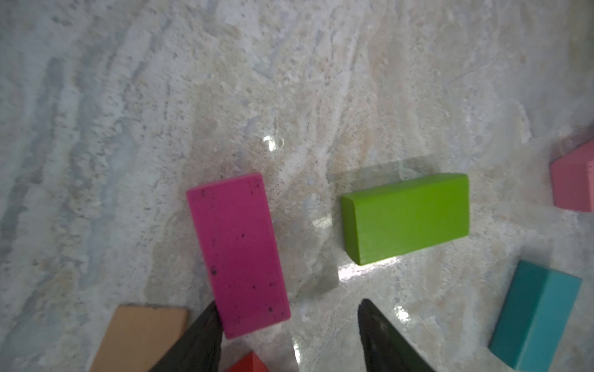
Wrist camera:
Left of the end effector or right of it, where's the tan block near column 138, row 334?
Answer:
left
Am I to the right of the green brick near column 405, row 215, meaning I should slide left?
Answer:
No.
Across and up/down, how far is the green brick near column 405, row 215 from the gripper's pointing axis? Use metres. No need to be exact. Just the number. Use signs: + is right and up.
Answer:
[0.05, 0.04]
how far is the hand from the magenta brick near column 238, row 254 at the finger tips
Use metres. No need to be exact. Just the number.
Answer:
0.04
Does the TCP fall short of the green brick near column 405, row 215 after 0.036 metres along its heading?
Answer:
No.
